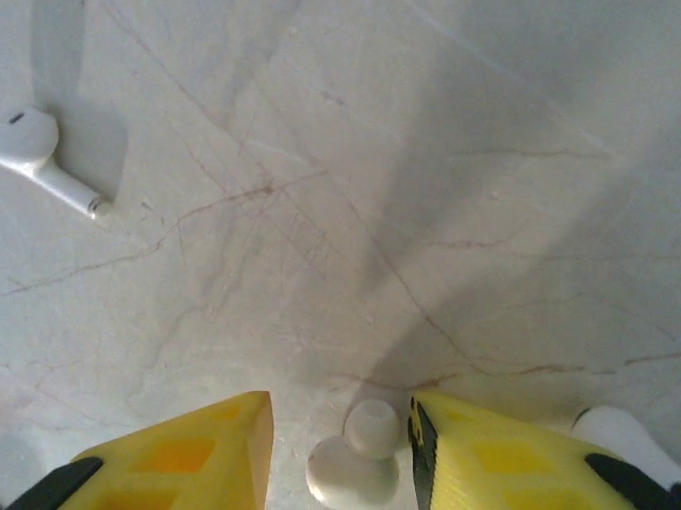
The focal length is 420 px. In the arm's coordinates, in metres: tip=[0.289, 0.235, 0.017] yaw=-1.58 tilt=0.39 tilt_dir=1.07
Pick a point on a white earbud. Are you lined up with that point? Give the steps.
White earbud: at (29, 133)
Going straight down, the gripper lands at: (344, 410)
Error right in the picture ≈ -0.077 m
Error up in the picture ≈ 0.061 m
Picture right, in the arm's axes = (cos(yaw), sin(yaw)) = (cos(-1.58), sin(-1.58)) = (-0.009, -1.000)
Picture up, in the arm's axes = (-sin(yaw), cos(yaw)) = (1.000, -0.009)
Move = error right × picture right + error up × picture up = -0.077 × (-0.009, -1.000) + 0.061 × (1.000, -0.009) = (0.062, 0.076) m
Goal = tip + move = (0.289, 0.235) + (0.062, 0.076) = (0.351, 0.311) m
Length of the move = √(0.062² + 0.076²) = 0.098 m
Lined up (within 0.02 m)? 0.098 ≥ 0.02, so no
